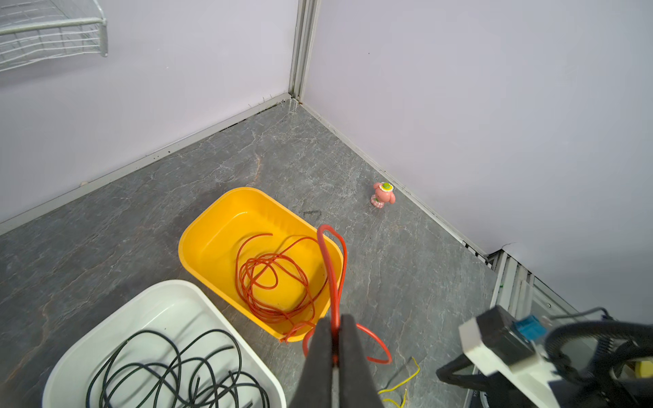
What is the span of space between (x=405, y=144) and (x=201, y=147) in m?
0.491

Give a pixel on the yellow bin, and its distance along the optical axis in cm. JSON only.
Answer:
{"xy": [197, 230], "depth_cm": 36.8}

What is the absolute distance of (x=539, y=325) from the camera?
187mm

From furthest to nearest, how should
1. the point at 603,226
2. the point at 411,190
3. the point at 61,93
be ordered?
the point at 411,190
the point at 603,226
the point at 61,93

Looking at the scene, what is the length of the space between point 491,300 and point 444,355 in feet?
0.591

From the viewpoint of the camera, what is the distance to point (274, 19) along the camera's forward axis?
20.77 inches

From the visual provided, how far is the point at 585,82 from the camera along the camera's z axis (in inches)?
14.28

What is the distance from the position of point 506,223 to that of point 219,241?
636mm

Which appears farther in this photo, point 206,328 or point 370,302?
point 370,302

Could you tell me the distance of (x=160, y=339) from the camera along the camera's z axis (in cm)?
32.5

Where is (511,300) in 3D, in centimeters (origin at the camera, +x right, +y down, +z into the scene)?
(41.2, 21.2, 52.5)

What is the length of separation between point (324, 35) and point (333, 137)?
232 millimetres

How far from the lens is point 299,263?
0.435 metres

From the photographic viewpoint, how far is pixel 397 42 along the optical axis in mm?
491

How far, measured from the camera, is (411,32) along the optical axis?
1.529ft

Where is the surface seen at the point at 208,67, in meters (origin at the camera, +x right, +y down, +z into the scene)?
(-0.254, -0.260, 0.476)

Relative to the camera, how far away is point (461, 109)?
48.3cm

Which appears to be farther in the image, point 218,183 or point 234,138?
point 234,138

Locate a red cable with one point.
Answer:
[276, 278]
